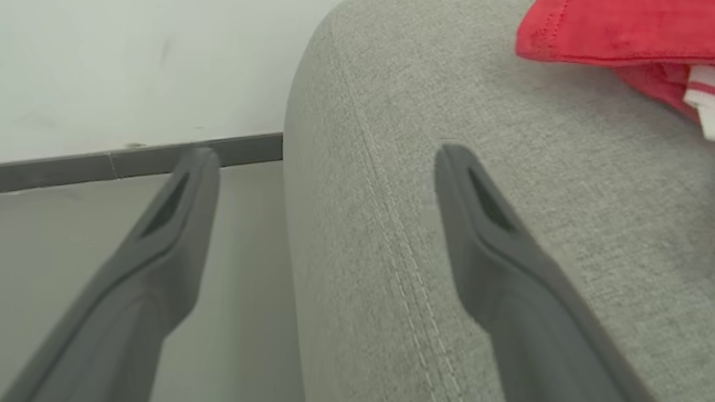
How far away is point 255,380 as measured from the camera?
1.778 feet

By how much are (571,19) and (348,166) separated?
11.7cm

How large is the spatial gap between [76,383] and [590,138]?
0.20 m

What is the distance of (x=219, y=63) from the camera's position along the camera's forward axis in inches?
26.67

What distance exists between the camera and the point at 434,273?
0.675ft

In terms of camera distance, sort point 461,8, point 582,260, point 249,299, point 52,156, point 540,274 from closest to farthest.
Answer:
point 540,274
point 582,260
point 461,8
point 249,299
point 52,156

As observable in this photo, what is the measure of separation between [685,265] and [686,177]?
0.04m

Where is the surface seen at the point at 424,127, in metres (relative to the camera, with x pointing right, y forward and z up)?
(0.030, 0.250, 0.033)

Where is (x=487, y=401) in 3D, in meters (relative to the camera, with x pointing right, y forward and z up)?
(0.038, 0.174, -0.059)

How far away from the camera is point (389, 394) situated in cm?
20.5

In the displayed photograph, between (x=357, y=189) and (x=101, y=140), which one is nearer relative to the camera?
(x=357, y=189)

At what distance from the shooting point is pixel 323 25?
0.39m

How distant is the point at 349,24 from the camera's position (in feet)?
1.15

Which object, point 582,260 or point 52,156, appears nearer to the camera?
point 582,260

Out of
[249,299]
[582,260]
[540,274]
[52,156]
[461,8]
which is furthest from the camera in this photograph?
[52,156]

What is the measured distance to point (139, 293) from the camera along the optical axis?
0.08m

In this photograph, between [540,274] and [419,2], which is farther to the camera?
[419,2]

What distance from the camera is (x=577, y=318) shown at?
3.04 inches

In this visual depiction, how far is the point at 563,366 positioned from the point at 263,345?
0.53 meters

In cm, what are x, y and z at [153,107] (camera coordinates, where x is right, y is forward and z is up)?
(-27.4, 70.1, 12.4)

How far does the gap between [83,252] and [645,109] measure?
2.044 ft

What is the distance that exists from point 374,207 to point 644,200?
3.96 inches

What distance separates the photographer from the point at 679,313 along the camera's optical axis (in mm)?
170
